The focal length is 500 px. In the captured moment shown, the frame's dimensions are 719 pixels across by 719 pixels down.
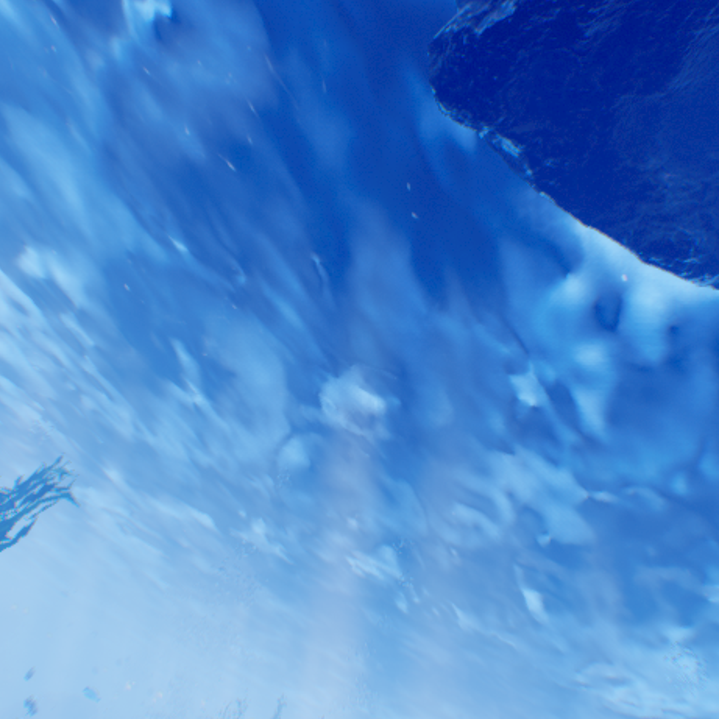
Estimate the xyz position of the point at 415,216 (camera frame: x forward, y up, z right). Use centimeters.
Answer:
(941, 270, 105)

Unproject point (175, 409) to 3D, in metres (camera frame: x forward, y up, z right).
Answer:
(17.92, -1.80, -6.62)

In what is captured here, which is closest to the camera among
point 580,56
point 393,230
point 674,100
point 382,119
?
point 580,56

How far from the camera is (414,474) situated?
1486 centimetres

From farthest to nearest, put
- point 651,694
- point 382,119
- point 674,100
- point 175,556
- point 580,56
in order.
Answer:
point 175,556
point 651,694
point 382,119
point 674,100
point 580,56

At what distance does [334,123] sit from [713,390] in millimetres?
8555

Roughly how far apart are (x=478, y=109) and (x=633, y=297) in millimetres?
4629

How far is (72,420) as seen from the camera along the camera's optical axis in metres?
22.3

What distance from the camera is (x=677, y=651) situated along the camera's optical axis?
1555 centimetres

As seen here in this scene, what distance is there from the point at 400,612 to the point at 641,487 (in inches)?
554

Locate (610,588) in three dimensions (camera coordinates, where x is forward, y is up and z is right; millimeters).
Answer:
(14767, -6789, 7423)

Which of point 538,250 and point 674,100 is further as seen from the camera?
point 538,250

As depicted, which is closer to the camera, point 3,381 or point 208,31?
point 208,31

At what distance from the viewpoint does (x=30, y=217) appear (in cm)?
1395

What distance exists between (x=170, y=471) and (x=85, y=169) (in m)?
13.7

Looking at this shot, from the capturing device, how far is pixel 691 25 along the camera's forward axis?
5158 mm

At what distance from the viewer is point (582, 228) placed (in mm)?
8387

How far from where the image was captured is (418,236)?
9.66 meters

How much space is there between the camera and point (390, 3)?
736cm

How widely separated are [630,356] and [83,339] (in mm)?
16598

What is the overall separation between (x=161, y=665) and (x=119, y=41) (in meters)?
72.1

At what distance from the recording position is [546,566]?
50.3ft

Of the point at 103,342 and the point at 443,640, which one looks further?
the point at 443,640
